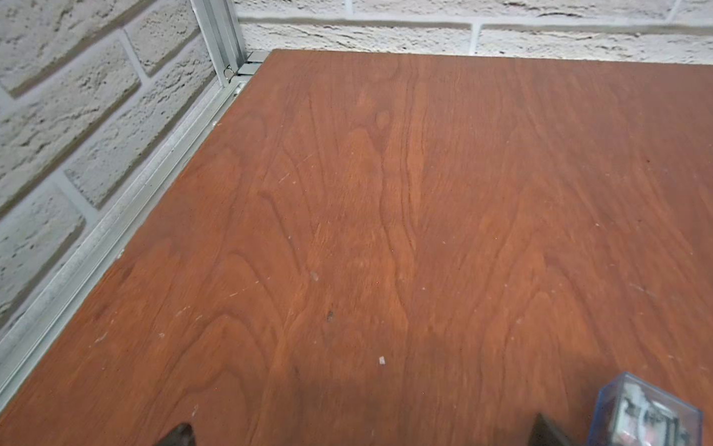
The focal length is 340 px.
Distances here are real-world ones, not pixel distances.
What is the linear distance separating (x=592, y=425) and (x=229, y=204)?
0.238 metres

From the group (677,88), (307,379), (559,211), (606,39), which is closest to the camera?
(307,379)

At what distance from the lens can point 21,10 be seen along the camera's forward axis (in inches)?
9.26

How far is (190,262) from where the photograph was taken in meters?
0.215

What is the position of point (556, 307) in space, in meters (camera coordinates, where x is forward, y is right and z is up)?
(0.176, 0.108, -0.043)

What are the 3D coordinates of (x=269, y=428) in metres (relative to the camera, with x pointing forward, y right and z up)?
(0.149, -0.039, -0.087)

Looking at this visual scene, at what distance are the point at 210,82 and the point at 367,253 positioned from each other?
344 mm

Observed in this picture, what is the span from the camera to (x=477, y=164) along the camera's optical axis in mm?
256

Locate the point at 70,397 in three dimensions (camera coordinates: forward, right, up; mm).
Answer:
(165, -141, -81)

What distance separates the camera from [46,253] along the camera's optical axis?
10.11 inches

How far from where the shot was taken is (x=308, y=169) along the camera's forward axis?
265 mm

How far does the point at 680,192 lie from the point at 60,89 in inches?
17.57

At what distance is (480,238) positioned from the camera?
8.29 inches

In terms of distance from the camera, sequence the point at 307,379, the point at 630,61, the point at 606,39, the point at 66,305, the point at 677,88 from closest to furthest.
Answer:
the point at 307,379 < the point at 66,305 < the point at 677,88 < the point at 630,61 < the point at 606,39

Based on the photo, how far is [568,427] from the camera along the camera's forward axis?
13.9 cm

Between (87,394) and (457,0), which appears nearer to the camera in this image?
(87,394)

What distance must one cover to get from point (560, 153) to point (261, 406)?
26.1 centimetres

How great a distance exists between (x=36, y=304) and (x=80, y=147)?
0.116m

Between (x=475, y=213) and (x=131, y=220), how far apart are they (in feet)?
0.917

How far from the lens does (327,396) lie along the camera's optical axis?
156 mm

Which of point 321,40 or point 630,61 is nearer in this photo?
point 630,61

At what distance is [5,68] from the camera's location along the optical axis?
22.8 centimetres
